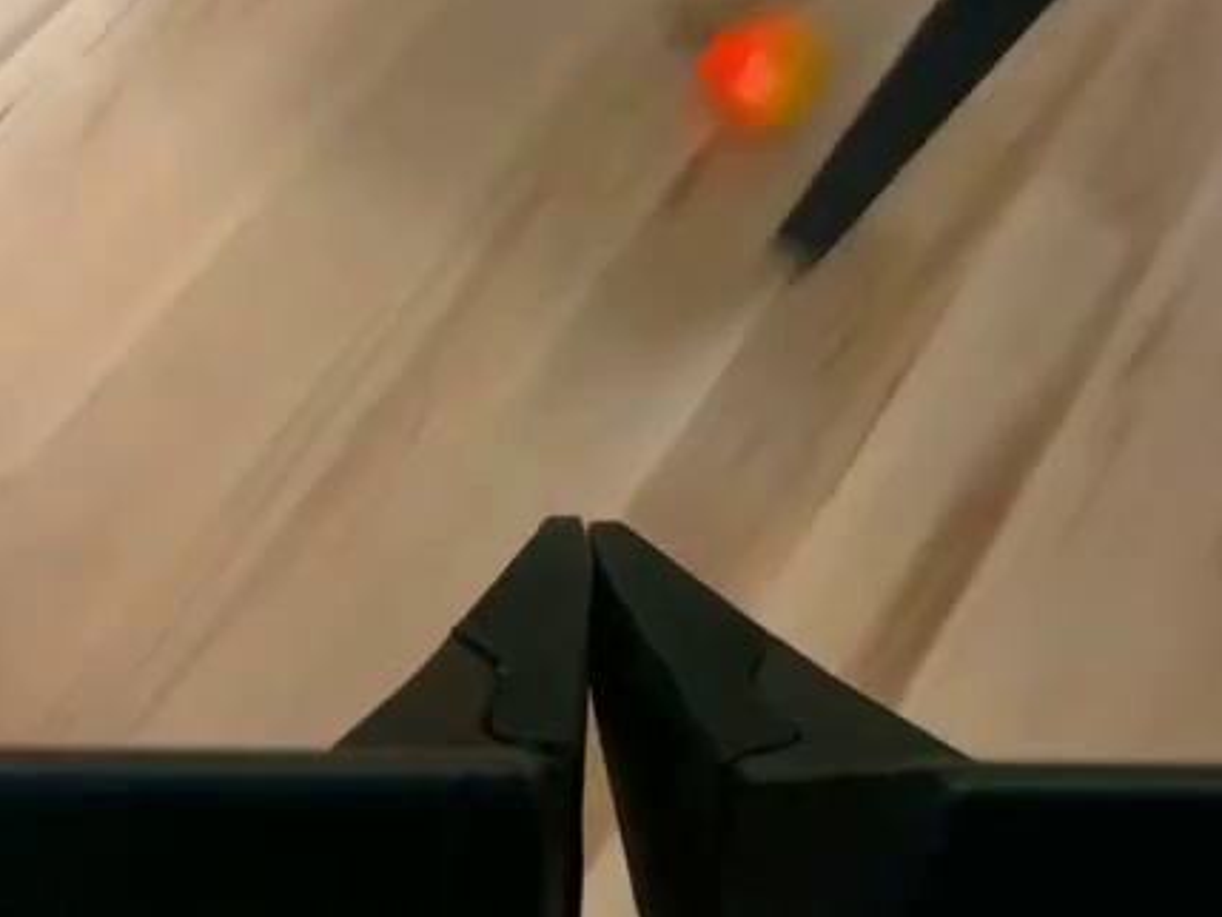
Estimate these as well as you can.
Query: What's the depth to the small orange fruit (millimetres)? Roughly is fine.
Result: 262
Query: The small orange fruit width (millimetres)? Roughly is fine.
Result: 35
